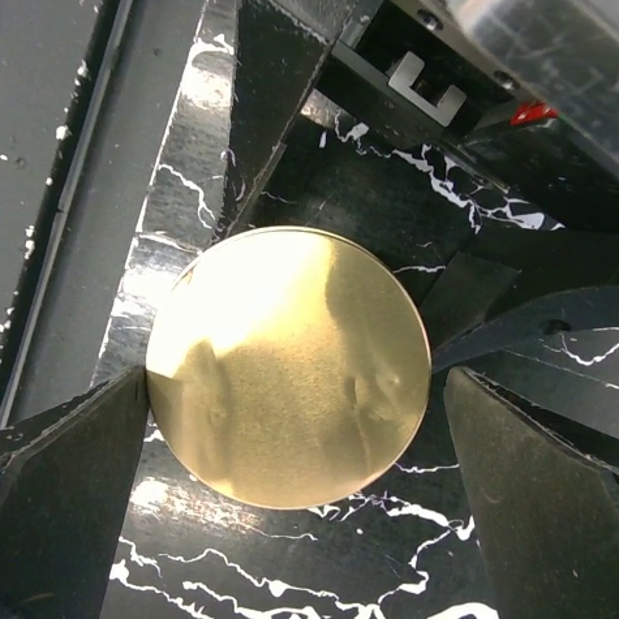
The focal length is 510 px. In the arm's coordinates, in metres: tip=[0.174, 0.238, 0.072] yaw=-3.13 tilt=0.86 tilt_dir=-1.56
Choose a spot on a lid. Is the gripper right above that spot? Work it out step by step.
Lid: at (287, 365)
Where the gripper would land: (296, 378)
Gap right in the image ≈ -0.002 m
Gap up in the image ≈ 0.005 m
Image right, in the arm's axes = (cos(yaw), sin(yaw)) = (cos(-3.13), sin(-3.13)) = (-1.000, -0.012)
Image up, in the arm's axes = (-sin(yaw), cos(yaw)) = (0.012, -1.000)
Move = gap right · image right + gap up · image up = -0.002 · (-1.000, -0.012) + 0.005 · (0.012, -1.000) = (0.002, -0.005) m
Target = tip + move = (0.174, 0.238) + (0.002, -0.005) = (0.176, 0.233) m
Distance to move = √(0.002² + (-0.005)²) = 0.005 m
Lined up (within 0.02 m)? 0.005 < 0.02, so yes
